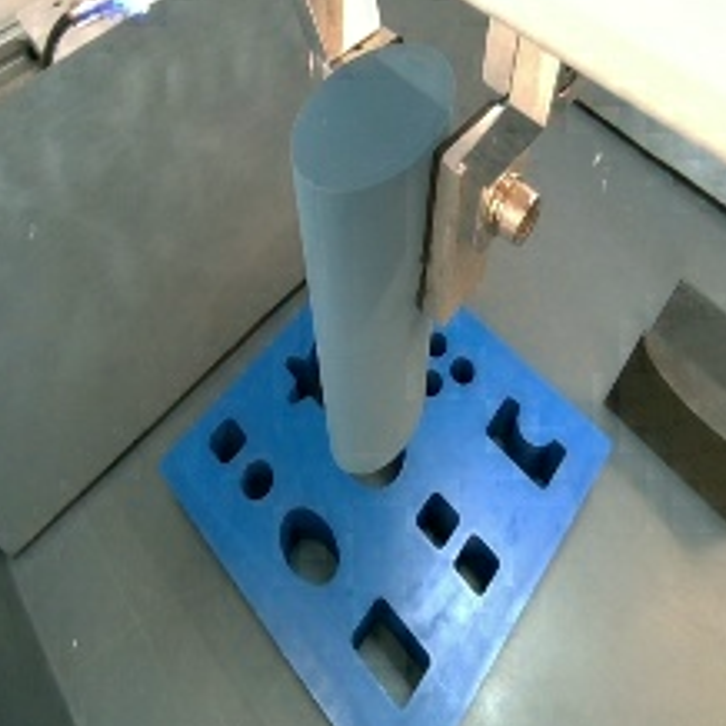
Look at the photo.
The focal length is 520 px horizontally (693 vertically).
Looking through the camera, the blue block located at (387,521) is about 35 centimeters away.
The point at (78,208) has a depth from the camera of 45 centimeters.
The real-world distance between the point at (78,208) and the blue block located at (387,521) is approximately 33 centimeters.
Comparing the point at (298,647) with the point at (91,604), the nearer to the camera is the point at (298,647).
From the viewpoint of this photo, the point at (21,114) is 49 centimeters away.
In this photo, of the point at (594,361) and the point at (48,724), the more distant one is the point at (594,361).
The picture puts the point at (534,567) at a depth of 33 centimeters.
